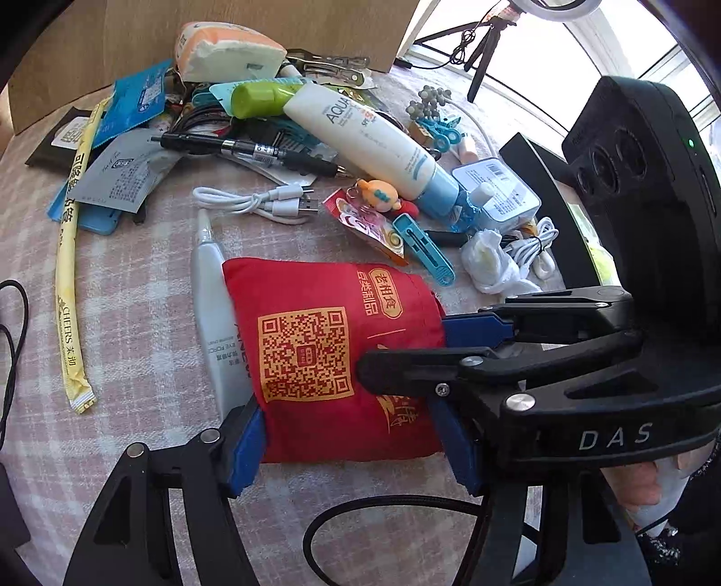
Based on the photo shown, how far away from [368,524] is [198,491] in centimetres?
11.5

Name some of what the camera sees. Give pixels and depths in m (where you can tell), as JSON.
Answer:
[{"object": "grey tube", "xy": [212, 307], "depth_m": 0.121}, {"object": "red bag", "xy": [334, 356], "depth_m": 0.107}, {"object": "white cable", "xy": [257, 205]}, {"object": "pen", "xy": [253, 151], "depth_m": 0.144}, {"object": "checked cloth", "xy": [135, 316], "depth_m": 0.113}]

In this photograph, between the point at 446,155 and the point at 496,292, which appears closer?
the point at 496,292

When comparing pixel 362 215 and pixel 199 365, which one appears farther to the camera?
pixel 362 215

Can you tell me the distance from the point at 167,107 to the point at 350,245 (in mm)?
191

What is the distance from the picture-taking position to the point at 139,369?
4.21 inches

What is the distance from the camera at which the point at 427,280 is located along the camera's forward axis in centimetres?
18.4

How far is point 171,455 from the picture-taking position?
6.3 centimetres

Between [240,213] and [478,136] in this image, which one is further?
[478,136]

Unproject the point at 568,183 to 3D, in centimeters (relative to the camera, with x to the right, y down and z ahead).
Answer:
(42.7, -24.6, 39.4)

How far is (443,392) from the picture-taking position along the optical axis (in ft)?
0.28

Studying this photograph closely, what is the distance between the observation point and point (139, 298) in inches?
4.57

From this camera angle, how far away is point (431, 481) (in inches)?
5.58

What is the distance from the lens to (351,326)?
0.11 metres

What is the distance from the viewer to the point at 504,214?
0.19m

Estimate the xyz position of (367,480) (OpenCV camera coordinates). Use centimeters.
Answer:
(0.6, 9.6, 13.0)

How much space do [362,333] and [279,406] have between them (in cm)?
4.5

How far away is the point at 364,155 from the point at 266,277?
4.13 inches
